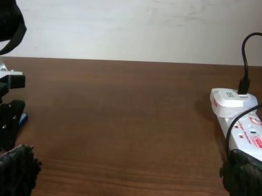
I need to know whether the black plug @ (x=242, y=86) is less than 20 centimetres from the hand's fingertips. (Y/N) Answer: N
